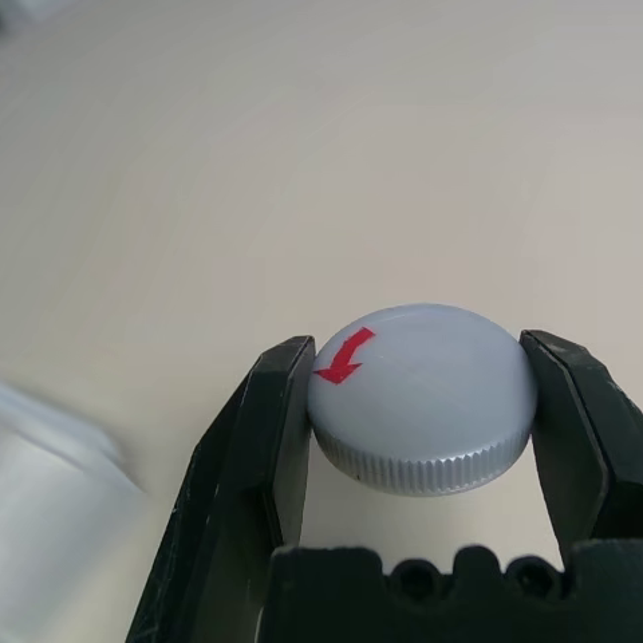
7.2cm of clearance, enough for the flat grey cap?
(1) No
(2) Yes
(2)
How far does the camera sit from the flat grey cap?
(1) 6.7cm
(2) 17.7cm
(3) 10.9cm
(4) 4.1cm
(3)
